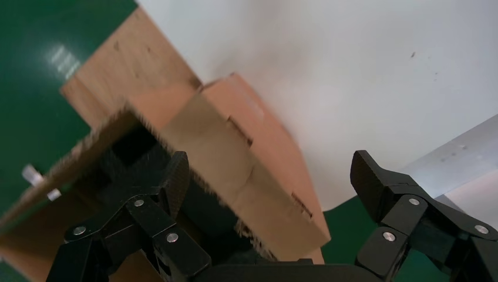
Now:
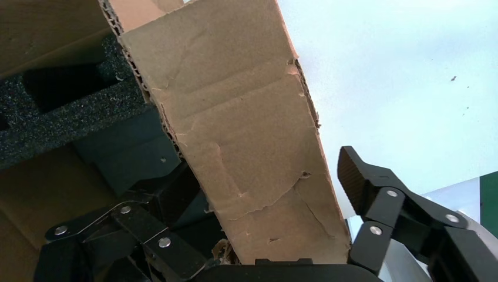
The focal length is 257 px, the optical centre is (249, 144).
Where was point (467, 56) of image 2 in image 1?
[420, 35]
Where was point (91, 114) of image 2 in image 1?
[153, 161]
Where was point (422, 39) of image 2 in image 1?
[374, 36]
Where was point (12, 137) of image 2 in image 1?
[114, 186]
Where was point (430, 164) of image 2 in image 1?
[422, 129]
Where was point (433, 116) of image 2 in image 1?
[410, 90]
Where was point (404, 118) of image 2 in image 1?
[384, 99]
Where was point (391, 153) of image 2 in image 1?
[383, 130]
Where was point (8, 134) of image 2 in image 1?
[112, 185]
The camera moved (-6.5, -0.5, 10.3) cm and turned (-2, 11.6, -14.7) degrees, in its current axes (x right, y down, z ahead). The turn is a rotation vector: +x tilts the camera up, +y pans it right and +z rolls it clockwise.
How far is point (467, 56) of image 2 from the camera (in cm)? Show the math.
Match in image 1: (420, 35)
Lens distortion: small
Corrected for the turn = (420, 35) rotated by (2, -11.6, 14.7) degrees = (375, 73)
Parallax in x = 375 - 467 = -92 px
Pixels from centre = 375 - 249 = 126 px
Depth = (focal length * move right - pixels from centre * move ahead) / parallax = (257 * (-6.5) - 126 * 10.3) / (-92) = (-1670.5 - 1297.8) / (-92) = -2968.3 / (-92) = 32.3 cm
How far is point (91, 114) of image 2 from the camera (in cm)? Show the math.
Match in image 1: (153, 161)
Lens distortion: small
Corrected for the turn = (153, 161) rotated by (2, -11.6, 14.7) degrees = (88, 119)
Parallax in y = 119 - 114 = 5 px, too small to triangulate
Depth: about 23.5 cm
